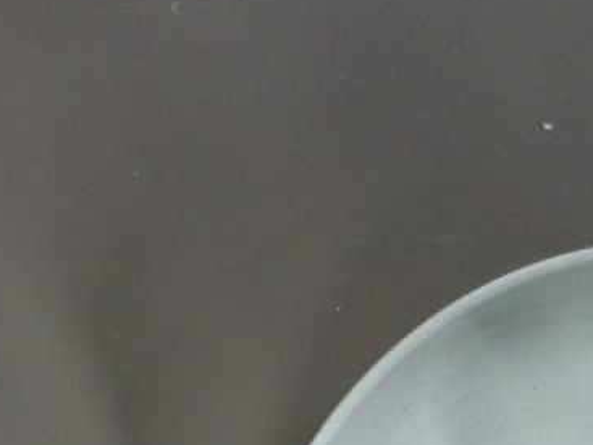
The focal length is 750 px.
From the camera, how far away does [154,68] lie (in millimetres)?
186

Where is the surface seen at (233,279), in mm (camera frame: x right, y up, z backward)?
(-16, -14, -186)

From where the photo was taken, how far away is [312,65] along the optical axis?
19.5cm

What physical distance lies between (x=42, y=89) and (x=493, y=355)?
0.423 ft

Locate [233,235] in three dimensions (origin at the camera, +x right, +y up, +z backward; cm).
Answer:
(-1.6, -0.3, -18.7)

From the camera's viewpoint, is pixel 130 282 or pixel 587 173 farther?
pixel 587 173

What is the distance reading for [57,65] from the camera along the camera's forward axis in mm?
181

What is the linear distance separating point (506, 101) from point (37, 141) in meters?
0.119

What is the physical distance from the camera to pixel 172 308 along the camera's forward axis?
0.182 metres

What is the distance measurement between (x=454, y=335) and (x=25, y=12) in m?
0.131

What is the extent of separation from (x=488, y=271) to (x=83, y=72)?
0.114m

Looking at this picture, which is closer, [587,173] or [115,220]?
[115,220]

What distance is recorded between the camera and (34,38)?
0.593ft

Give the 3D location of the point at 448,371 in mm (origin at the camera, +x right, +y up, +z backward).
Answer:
(38, -37, -190)

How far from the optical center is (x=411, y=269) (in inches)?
7.71

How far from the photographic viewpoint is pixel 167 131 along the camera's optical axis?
186 millimetres

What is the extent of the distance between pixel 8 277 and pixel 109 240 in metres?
0.026

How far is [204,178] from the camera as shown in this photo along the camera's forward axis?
18.7 cm

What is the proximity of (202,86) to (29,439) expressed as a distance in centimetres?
9.6

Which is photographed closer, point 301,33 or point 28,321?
point 28,321

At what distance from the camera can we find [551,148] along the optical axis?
0.207 metres
